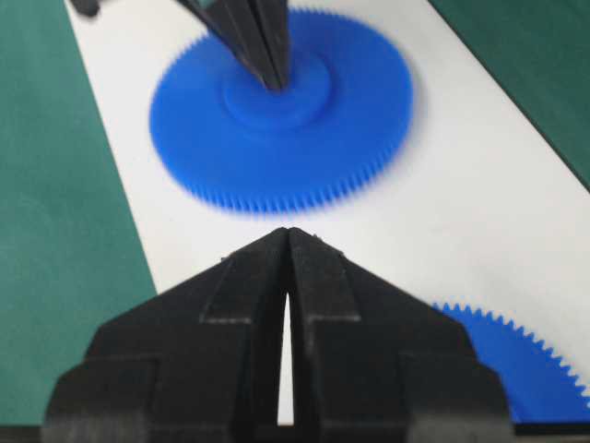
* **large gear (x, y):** (277, 138)
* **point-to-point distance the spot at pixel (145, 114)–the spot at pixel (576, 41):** 10.4 in
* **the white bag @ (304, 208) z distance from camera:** No white bag in view
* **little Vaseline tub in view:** No
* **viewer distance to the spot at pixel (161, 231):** 13.0 in
